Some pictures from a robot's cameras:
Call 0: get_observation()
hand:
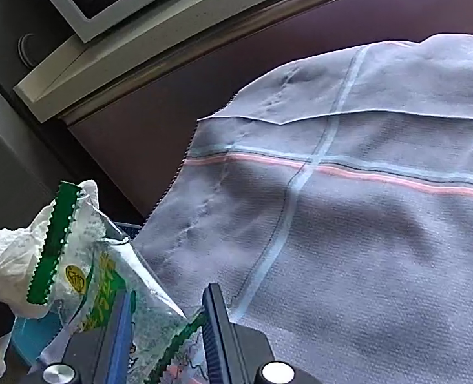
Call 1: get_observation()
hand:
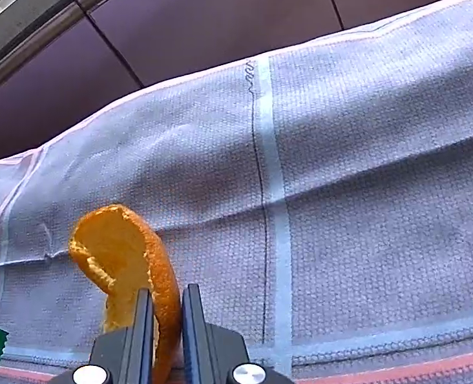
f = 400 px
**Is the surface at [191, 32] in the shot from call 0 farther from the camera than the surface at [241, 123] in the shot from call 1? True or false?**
True.

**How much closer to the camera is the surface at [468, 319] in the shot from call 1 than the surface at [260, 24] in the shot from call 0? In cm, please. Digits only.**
41.6

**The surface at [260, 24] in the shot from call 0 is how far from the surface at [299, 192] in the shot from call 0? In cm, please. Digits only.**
36.0

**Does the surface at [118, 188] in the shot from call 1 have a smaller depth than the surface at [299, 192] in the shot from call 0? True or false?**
True.

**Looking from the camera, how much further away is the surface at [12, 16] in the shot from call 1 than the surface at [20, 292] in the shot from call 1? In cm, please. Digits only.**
22.9

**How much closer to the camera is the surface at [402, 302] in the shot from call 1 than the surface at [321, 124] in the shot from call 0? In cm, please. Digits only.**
17.0

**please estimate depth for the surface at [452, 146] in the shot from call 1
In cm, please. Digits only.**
12.9

